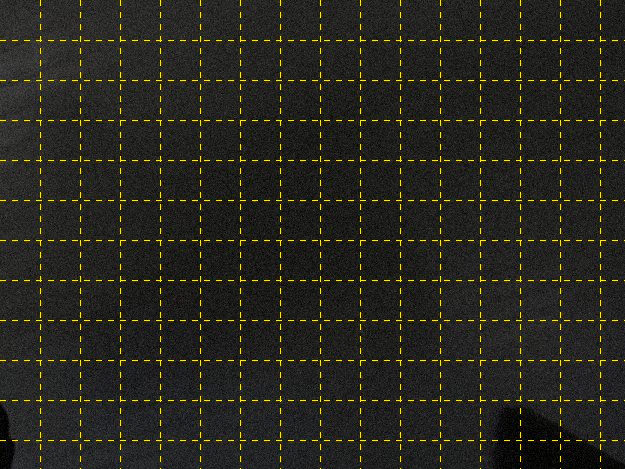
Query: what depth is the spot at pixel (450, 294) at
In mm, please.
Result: roughly 171 millimeters
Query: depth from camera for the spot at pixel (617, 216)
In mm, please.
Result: roughly 169 millimeters
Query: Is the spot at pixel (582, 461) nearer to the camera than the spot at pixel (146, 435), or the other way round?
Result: the spot at pixel (582, 461)
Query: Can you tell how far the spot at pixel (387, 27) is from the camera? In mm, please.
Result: roughly 158 millimeters
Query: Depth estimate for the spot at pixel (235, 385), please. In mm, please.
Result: roughly 172 millimeters
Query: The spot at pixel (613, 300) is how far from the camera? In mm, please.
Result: roughly 174 millimeters
